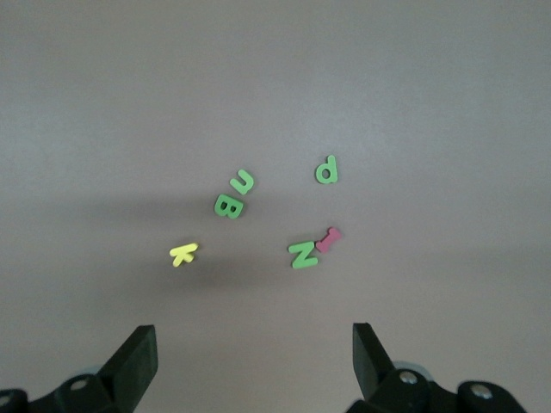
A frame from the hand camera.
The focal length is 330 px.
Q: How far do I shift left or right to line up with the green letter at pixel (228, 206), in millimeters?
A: left by 45
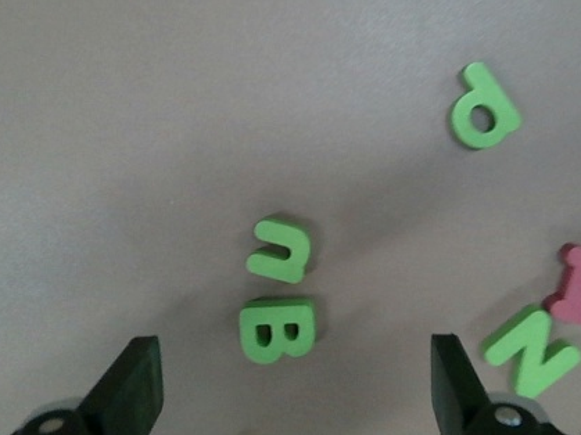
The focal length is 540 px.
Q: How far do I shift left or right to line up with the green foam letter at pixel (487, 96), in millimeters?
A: right by 74
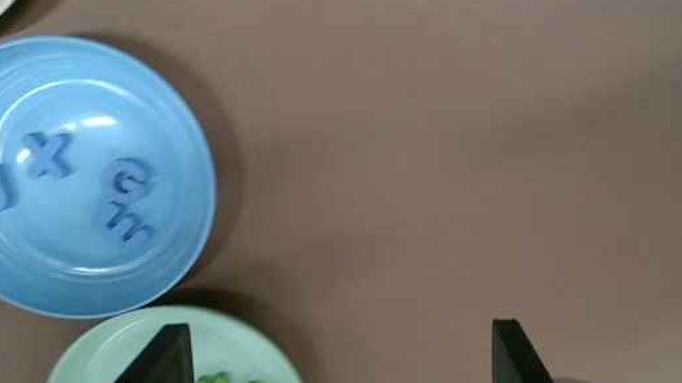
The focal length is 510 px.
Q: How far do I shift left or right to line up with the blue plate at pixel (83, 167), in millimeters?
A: left by 197
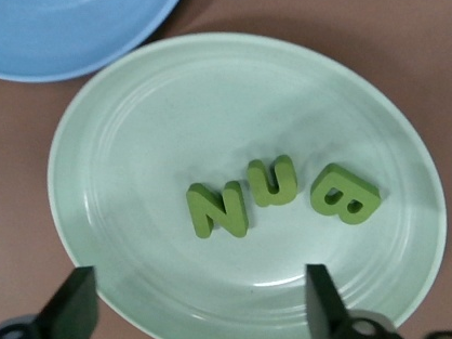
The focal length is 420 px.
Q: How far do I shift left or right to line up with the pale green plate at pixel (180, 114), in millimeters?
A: left by 14
